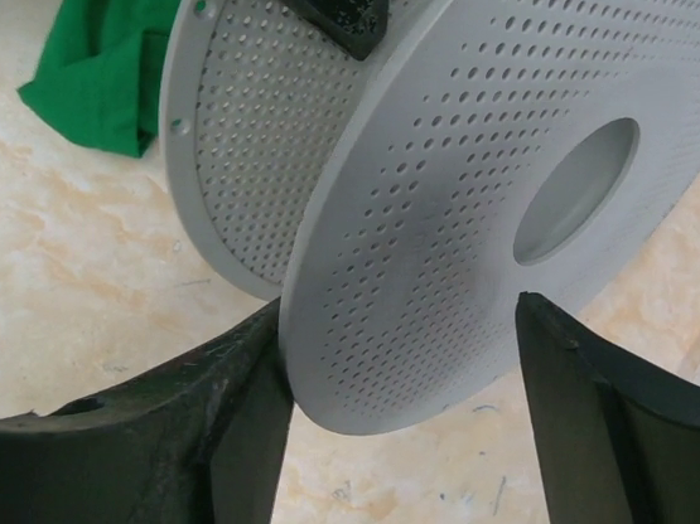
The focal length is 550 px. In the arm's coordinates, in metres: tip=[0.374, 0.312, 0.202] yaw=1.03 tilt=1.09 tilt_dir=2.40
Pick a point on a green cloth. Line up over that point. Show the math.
Green cloth: at (91, 92)
Where the gripper would land: (413, 300)
Offset right in the image ≈ -0.112 m
Offset up in the image ≈ 0.103 m
Image right, in the arm's axes = (cos(yaw), sin(yaw)) = (cos(1.03), sin(1.03)) = (0.515, 0.857)
Image up, in the arm's axes = (-sin(yaw), cos(yaw)) = (-0.857, 0.515)
Move = offset right × image right + offset up × image up = -0.112 × (0.515, 0.857) + 0.103 × (-0.857, 0.515) = (-0.146, -0.043) m
Target = tip + move = (0.374, 0.312) + (-0.146, -0.043) = (0.228, 0.269) m
Length of the move = √((-0.146)² + (-0.043)²) = 0.152 m
Lined up before the move (within 0.02 m)? 0.152 ≥ 0.02, so no
